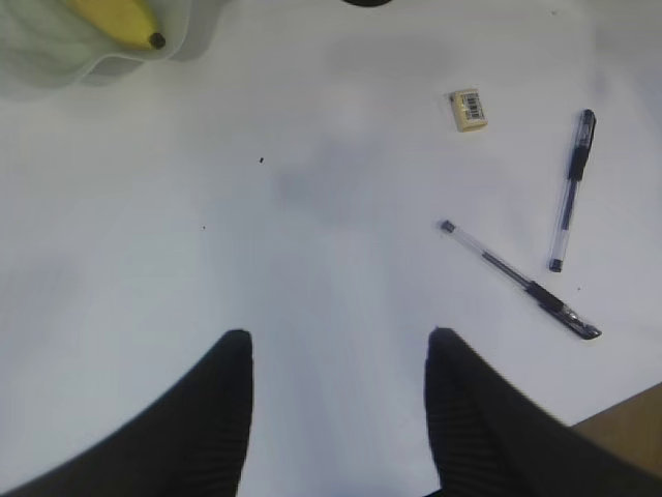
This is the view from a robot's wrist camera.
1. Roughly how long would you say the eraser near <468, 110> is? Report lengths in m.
Roughly 0.035 m.
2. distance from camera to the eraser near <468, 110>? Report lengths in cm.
Looks like 41.7 cm.
